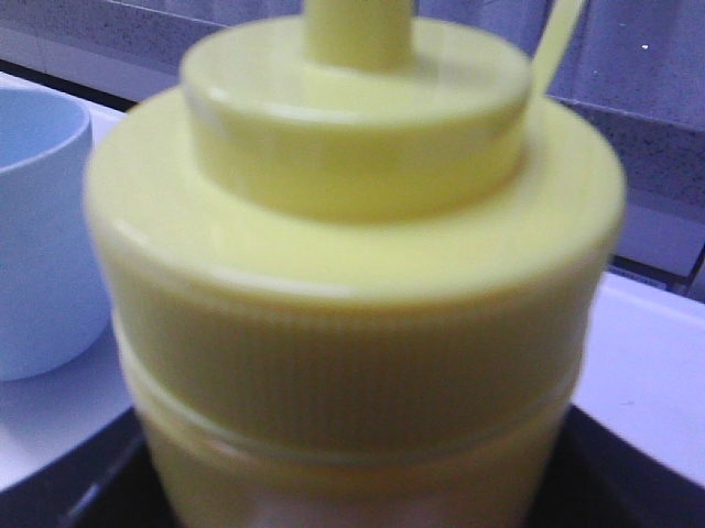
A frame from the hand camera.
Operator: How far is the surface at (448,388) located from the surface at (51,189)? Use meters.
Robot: about 0.144 m
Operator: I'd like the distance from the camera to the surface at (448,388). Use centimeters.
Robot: about 6.0 cm
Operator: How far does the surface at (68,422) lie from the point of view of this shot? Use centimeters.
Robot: about 18.1 cm
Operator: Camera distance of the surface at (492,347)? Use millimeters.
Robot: about 62 mm
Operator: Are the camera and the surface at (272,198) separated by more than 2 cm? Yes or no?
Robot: yes
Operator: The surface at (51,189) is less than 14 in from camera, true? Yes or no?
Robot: yes
